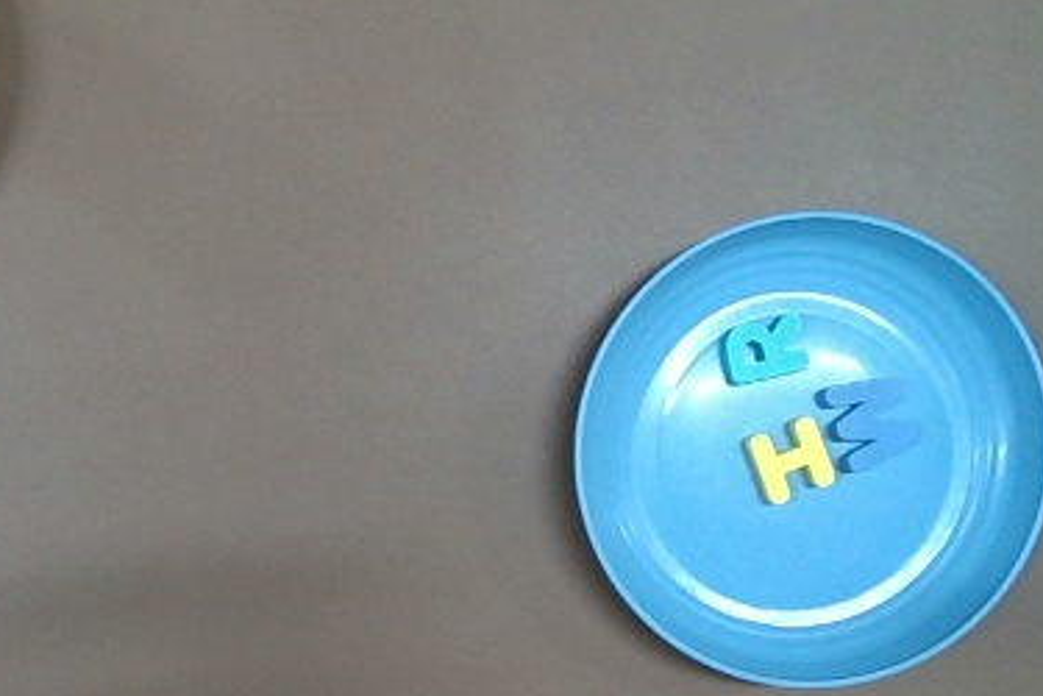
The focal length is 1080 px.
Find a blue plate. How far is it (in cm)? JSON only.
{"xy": [819, 424], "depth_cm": 46.4}
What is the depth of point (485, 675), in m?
0.482
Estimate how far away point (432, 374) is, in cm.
47.7
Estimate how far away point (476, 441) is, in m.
0.477
